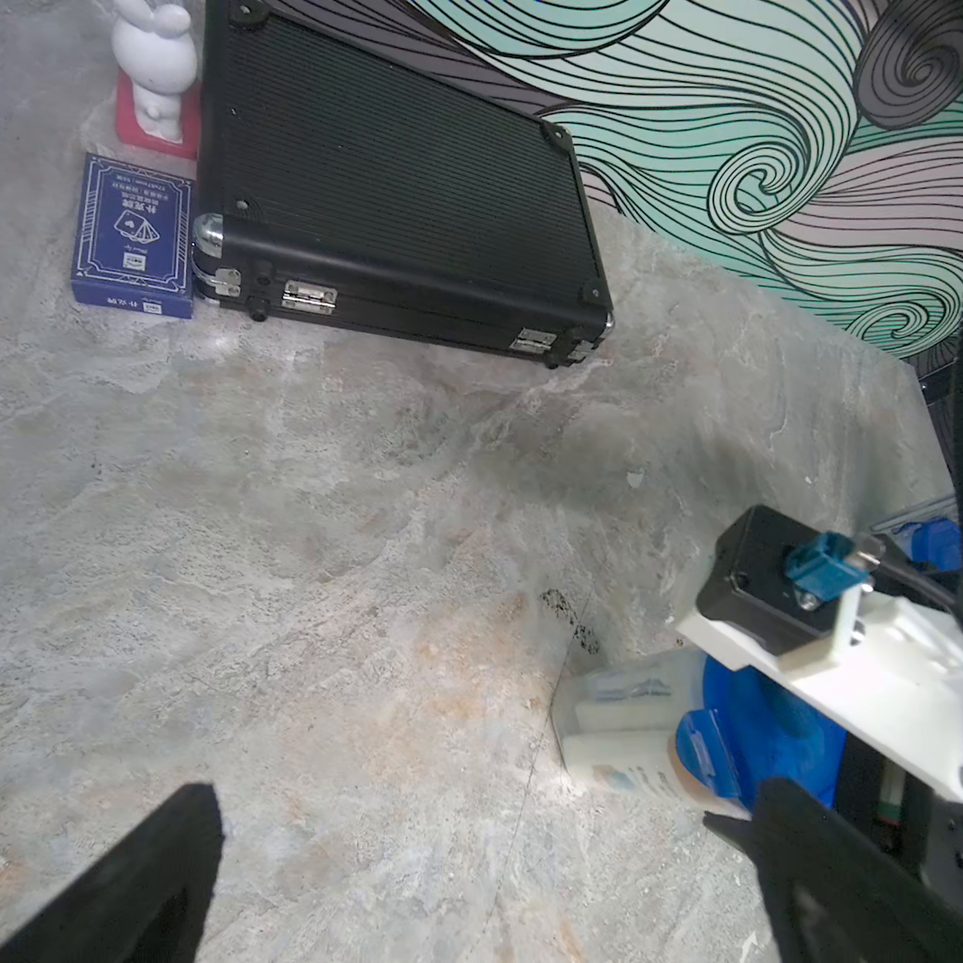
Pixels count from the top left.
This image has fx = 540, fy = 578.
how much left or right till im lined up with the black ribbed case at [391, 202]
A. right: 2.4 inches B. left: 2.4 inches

B. left: 2.4 inches

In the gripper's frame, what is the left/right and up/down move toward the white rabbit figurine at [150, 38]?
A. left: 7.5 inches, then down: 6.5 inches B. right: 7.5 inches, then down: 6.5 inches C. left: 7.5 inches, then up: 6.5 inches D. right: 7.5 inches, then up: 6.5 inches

C. left: 7.5 inches, then up: 6.5 inches

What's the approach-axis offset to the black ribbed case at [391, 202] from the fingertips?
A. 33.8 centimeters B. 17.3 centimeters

A. 33.8 centimeters

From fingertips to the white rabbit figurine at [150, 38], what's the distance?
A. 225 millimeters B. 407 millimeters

B. 407 millimeters

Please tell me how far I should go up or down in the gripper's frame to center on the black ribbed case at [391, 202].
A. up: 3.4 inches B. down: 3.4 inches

A. up: 3.4 inches

